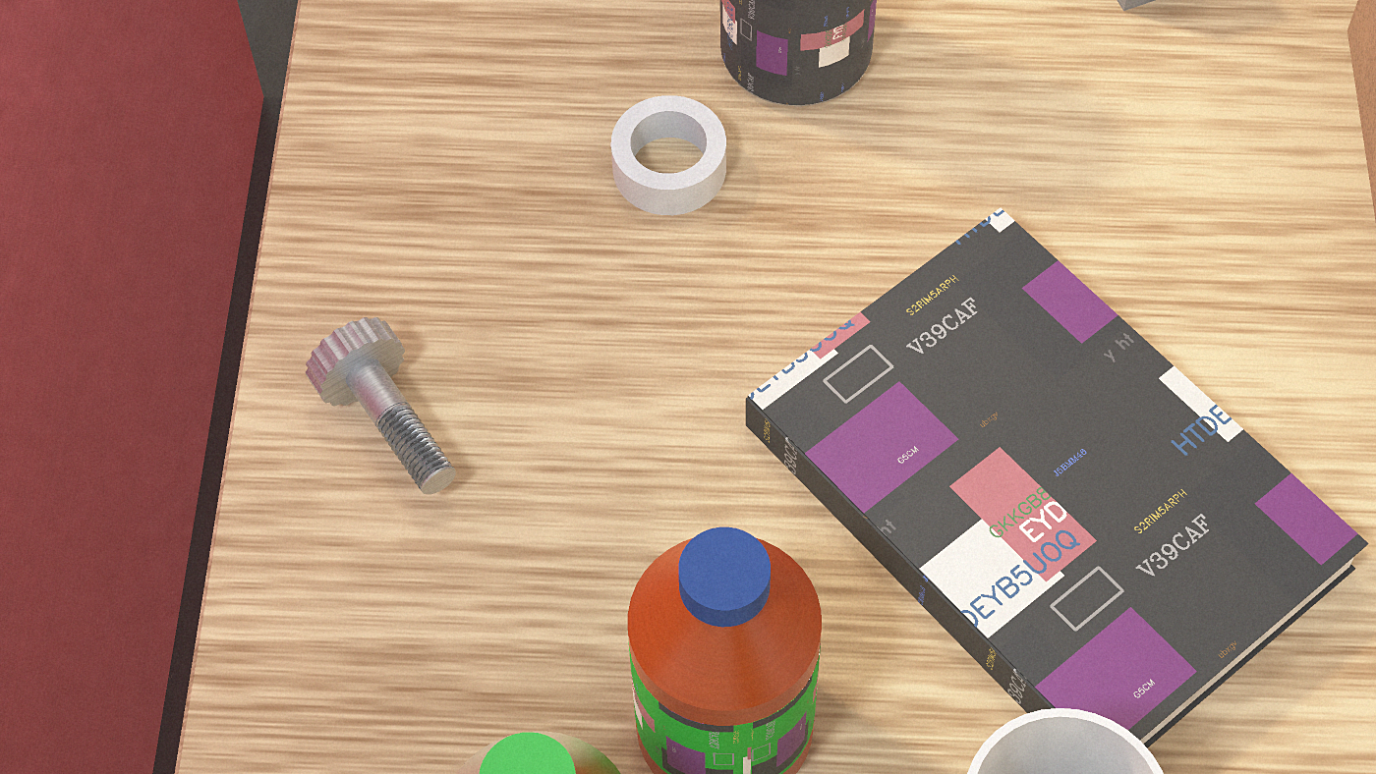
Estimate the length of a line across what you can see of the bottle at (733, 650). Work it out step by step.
Physical span ≈ 6.4 cm
Endpoints: (629, 650), (819, 650)
Span in the image = 819 − 629 = 190 px
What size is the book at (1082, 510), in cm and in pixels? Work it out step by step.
Physical span ≈ 20.1 cm
Endpoints: (876, 300), (1238, 669)
Span in the image = √((1238 − 876)² + (669 − 300)²) = 517 px
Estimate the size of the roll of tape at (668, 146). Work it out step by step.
Physical span ≈ 5.2 cm
Endpoints: (668, 95), (668, 214)
Span in the image = 214 − 95 = 119 px
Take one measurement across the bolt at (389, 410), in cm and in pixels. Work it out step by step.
Physical span ≈ 7.6 cm
Endpoints: (334, 331), (443, 489)
Span in the image = √((443 − 334)² + (489 − 331)²) = 192 px
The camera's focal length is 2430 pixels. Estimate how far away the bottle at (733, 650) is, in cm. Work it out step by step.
Distance from the camera = focal length × physical span ÷ span in the image = 2430 × 6.4 ÷ 190 = 81.9 cm
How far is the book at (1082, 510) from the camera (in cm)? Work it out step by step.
Distance from the camera = focal length × physical span ÷ span in the image = 2430 × 20.1 ÷ 517 = 94.5 cm
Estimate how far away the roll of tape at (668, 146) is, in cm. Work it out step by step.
Distance from the camera = focal length × physical span ÷ span in the image = 2430 × 5.2 ÷ 119 = 106.2 cm
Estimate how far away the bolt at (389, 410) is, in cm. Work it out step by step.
Distance from the camera = focal length × physical span ÷ span in the image = 2430 × 7.6 ÷ 192 = 96.2 cm
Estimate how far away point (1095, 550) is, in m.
0.913
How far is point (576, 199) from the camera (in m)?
1.023
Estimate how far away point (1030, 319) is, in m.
0.964
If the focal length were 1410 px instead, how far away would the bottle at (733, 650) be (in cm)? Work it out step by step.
Distance from the camera = focal length × physical span ÷ span in the image = 1410 × 6.4 ÷ 190 = 47.5 cm
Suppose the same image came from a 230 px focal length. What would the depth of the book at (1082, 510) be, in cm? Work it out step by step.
Distance from the camera = focal length × physical span ÷ span in the image = 230 × 20.1 ÷ 517 = 8.9 cm
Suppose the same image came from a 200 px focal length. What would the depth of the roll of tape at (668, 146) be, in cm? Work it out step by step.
Distance from the camera = focal length × physical span ÷ span in the image = 200 × 5.2 ÷ 119 = 8.7 cm
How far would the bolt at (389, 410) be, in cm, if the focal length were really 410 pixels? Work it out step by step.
Distance from the camera = focal length × physical span ÷ span in the image = 410 × 7.6 ÷ 192 = 16.2 cm
